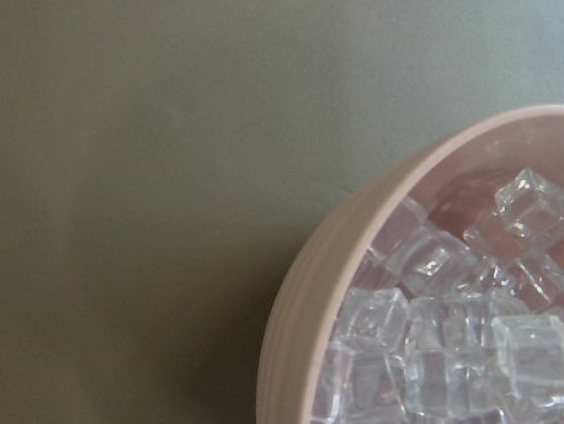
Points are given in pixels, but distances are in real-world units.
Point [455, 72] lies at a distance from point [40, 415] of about 23.8 cm.
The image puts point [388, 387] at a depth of 21.2 cm.
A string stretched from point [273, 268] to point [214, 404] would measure 6.2 cm.
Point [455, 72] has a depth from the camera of 28.0 cm.
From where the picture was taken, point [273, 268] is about 24.8 cm away.
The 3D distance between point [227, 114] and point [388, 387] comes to 12.6 cm.
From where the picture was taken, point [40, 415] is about 21.5 cm away.
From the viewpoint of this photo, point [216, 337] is 24.0 cm away.
